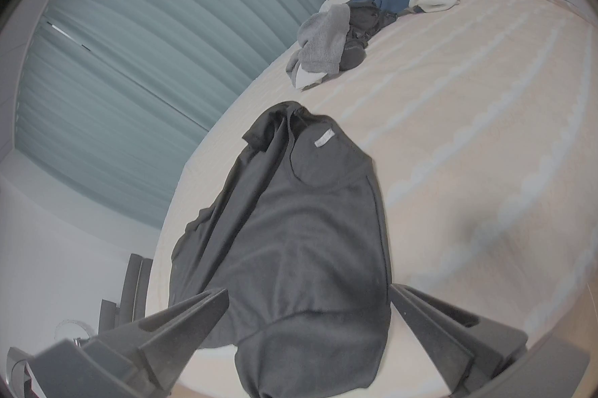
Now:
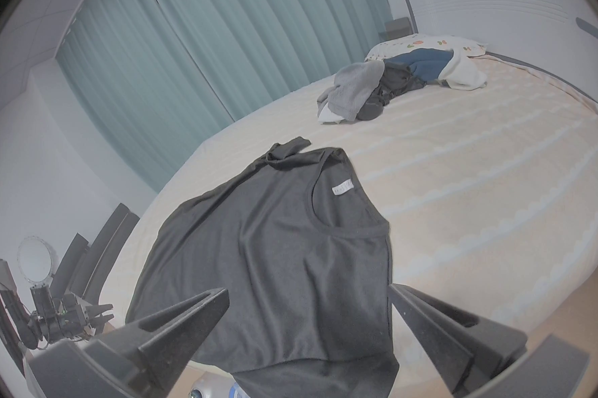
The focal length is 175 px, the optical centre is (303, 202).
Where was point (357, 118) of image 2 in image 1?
[340, 69]
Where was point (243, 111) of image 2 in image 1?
[213, 118]
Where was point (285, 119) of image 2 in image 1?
[259, 105]
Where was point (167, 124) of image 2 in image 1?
[145, 161]
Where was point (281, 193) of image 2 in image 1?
[288, 181]
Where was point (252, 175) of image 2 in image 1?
[246, 173]
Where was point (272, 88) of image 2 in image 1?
[234, 85]
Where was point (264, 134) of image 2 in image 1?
[243, 127]
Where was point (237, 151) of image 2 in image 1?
[221, 157]
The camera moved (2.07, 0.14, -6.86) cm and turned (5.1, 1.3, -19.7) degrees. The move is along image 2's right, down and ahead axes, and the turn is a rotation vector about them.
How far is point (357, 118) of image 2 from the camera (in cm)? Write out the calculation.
In image 1: (340, 69)
Lens distortion: too large to triangulate
Depth by eye ~ 39.1 cm
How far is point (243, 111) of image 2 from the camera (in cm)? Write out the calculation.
In image 1: (213, 118)
Lens distortion: too large to triangulate
Depth by eye ~ 147.1 cm
